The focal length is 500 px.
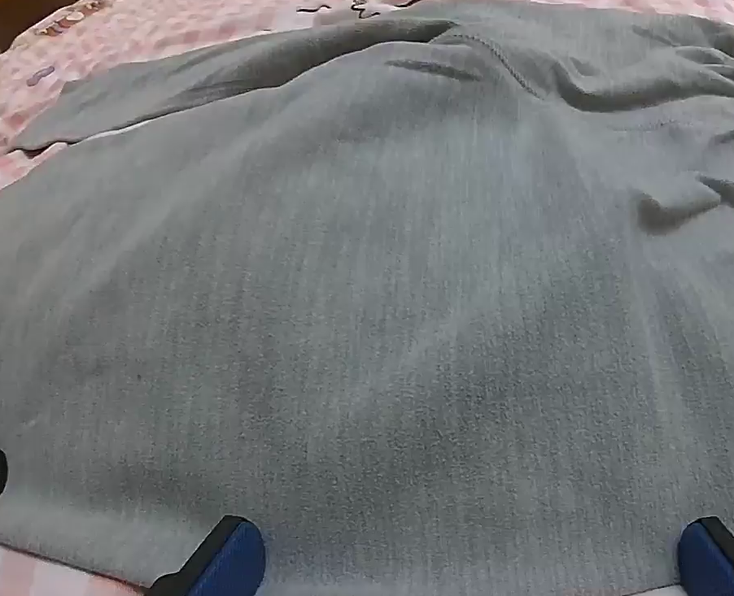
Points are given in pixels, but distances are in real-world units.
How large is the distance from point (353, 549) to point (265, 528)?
0.020 meters

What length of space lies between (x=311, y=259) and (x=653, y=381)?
0.087 meters

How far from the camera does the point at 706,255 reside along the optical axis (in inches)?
4.62

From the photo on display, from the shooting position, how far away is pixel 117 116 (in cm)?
30.3

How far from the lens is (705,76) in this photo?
0.215 meters

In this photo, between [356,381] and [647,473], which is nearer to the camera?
[647,473]

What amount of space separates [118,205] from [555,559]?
0.166 m

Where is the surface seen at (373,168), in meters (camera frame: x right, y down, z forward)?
(0.001, -0.037, 0.143)

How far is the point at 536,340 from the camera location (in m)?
0.105

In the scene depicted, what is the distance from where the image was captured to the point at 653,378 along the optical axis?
0.311ft

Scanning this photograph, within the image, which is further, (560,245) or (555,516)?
(560,245)

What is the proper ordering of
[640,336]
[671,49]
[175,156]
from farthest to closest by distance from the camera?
1. [671,49]
2. [175,156]
3. [640,336]

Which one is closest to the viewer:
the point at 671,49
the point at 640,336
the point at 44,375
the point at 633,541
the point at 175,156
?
the point at 633,541

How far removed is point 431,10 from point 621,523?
0.360 metres

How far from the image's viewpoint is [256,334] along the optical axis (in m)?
0.118

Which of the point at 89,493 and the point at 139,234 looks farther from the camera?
the point at 139,234

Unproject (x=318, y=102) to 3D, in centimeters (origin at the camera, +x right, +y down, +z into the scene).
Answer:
(-1.9, -6.8, 16.5)

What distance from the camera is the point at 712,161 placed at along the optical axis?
0.513ft

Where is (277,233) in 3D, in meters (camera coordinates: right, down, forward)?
(-0.024, -0.018, 0.133)

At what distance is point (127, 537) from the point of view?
95mm

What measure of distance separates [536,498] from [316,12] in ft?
1.430

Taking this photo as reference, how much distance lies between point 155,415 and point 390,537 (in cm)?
6.3

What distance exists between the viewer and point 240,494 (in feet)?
0.321
